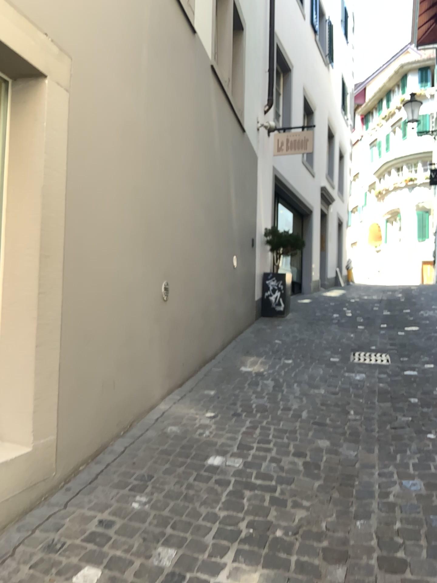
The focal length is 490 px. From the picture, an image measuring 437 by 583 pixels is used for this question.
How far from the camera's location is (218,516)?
2193 millimetres

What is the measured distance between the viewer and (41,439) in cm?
229

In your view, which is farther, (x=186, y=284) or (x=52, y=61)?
(x=186, y=284)

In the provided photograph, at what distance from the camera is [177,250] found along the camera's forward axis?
415cm

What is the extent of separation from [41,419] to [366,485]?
1.63 meters

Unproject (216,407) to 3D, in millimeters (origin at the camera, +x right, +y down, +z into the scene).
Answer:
(-24, 872, 3639)

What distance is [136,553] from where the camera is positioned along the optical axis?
1942 millimetres

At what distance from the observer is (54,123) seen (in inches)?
93.1

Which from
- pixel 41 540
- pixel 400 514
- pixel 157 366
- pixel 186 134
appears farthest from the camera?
pixel 186 134

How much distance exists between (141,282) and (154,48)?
5.53ft

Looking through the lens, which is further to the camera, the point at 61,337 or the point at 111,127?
the point at 111,127

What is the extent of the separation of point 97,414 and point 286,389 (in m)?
1.81

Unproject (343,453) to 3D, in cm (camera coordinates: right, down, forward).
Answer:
(72, 95, 286)

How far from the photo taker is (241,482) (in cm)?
250

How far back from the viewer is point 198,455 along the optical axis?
281 cm

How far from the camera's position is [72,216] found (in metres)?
2.54

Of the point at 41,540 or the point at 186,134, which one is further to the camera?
the point at 186,134

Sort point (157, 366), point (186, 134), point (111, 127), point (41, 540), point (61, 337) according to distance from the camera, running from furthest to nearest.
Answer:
point (186, 134)
point (157, 366)
point (111, 127)
point (61, 337)
point (41, 540)

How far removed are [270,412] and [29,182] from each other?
7.39ft

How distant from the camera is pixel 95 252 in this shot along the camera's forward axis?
2.78 meters

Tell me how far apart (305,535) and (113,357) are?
1500 millimetres

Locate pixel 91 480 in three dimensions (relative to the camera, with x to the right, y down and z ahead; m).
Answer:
(-0.65, 0.96, 2.49)

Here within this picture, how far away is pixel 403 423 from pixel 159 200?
91.4 inches
